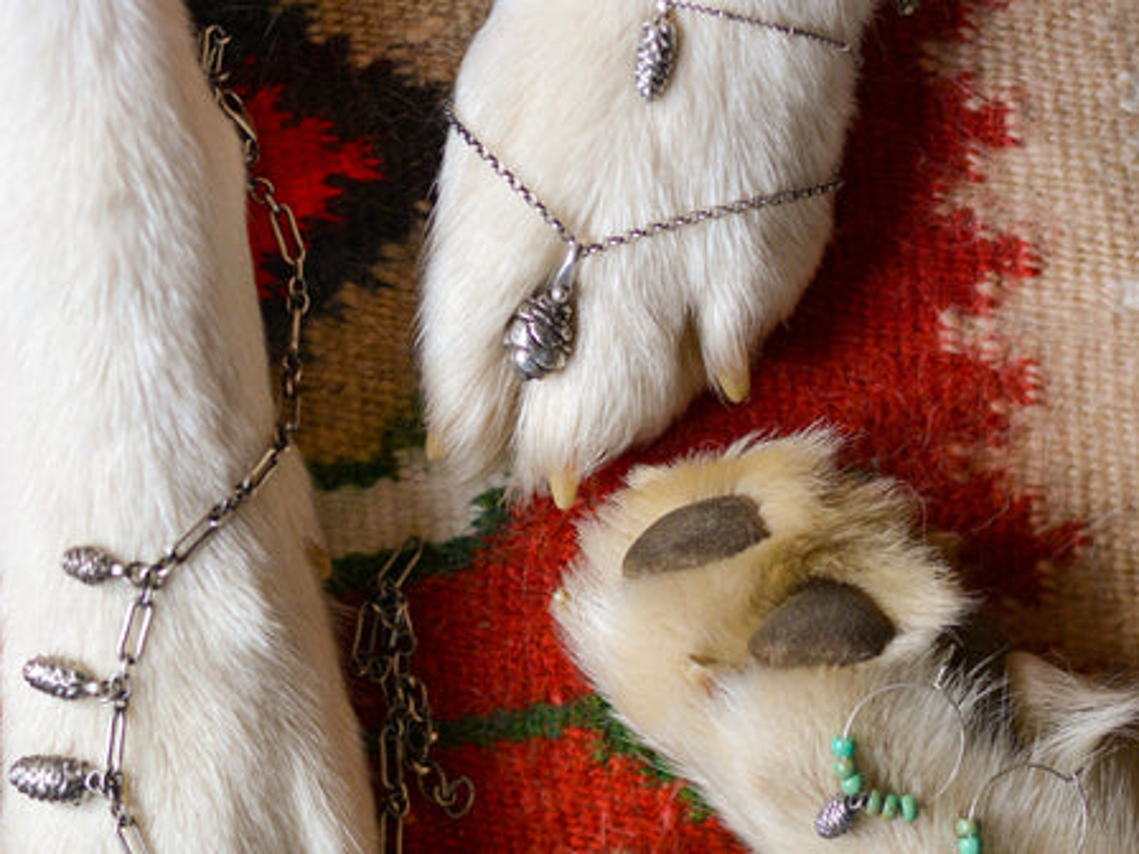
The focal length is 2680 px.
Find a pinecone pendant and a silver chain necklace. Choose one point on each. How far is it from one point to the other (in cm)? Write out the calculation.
Pinecone pendant: pixel (545, 324), depth ≈ 52.6 cm
Silver chain necklace: pixel (133, 639), depth ≈ 50.6 cm
Difference in the image plane ≈ 9.9 cm
Depth difference = 52.6 - 50.6 = 2.0 cm
Total distance = √(difference in the image plane² + depth difference²) = √(9.9² + 2.0²) = 10.1 cm
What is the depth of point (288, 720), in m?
0.514
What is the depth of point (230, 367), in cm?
52.2
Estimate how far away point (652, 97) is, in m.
0.524
